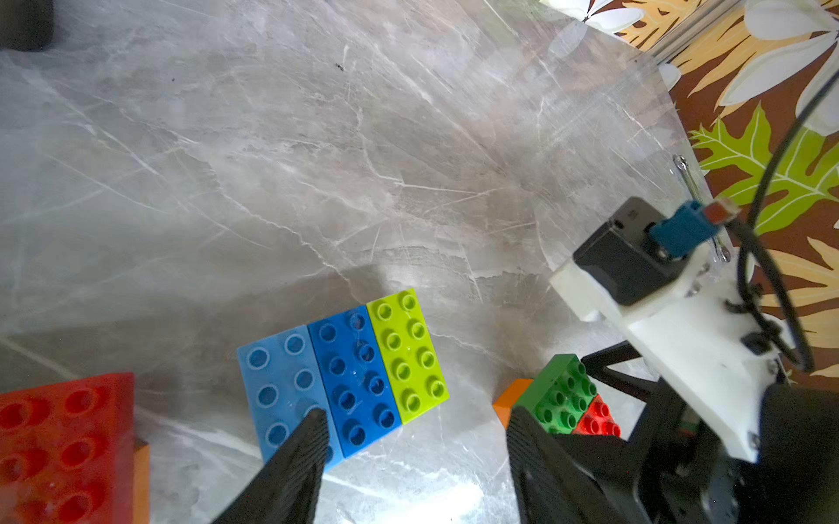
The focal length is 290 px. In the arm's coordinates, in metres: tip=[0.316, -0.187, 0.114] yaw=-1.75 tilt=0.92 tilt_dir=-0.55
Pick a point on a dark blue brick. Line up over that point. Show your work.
Dark blue brick: pixel (365, 413)
Going straight down, the gripper lands at: (364, 408)
Offset right in the picture: about 0.000 m
Offset up in the picture: about -0.002 m
Picture right, in the arm's axes = (cos(yaw), sin(yaw)) = (cos(-1.75), sin(-1.75)) = (-0.178, -0.984)
Picture up, in the arm's axes = (-sin(yaw), cos(yaw)) = (0.984, -0.178)
Move = offset right * picture right + offset up * picture up = 0.000 * (-0.178, -0.984) + (-0.002) * (0.984, -0.178) = (-0.002, 0.000) m
New position = tip + move = (0.316, -0.187) + (-0.002, 0.000) = (0.314, -0.187) m
Length of the move = sqrt((-0.002)^2 + 0.000^2) = 0.002 m
Lined up before the move (within 0.02 m)? 0.002 < 0.02, so yes
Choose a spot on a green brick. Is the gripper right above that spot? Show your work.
Green brick: pixel (415, 374)
Going straight down, the gripper lands at: (364, 408)
Offset right in the picture: about 0.028 m
Offset up in the picture: about 0.015 m
Picture right, in the arm's axes = (cos(yaw), sin(yaw)) = (cos(-1.75), sin(-1.75)) = (-0.178, -0.984)
Picture up, in the arm's axes = (-sin(yaw), cos(yaw)) = (0.984, -0.178)
Move = offset right * picture right + offset up * picture up = 0.028 * (-0.178, -0.984) + 0.015 * (0.984, -0.178) = (0.010, -0.030) m
New position = tip + move = (0.316, -0.187) + (0.010, -0.030) = (0.326, -0.217) m
Length of the move = sqrt(0.010^2 + (-0.030)^2) = 0.032 m
Lined up (within 0.02 m)? 0.032 >= 0.02, so no
